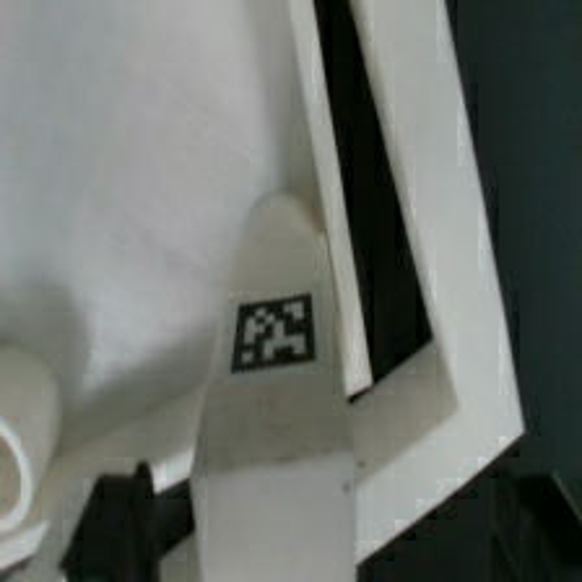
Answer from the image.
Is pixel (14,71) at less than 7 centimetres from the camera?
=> No.
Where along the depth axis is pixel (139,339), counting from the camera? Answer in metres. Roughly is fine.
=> Approximately 0.17 metres.
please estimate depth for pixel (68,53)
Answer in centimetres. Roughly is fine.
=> Approximately 14 centimetres.
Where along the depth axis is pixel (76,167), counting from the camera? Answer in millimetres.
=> Approximately 154 millimetres.
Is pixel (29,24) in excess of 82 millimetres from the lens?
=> Yes.
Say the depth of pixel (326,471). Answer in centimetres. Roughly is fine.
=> Approximately 8 centimetres.
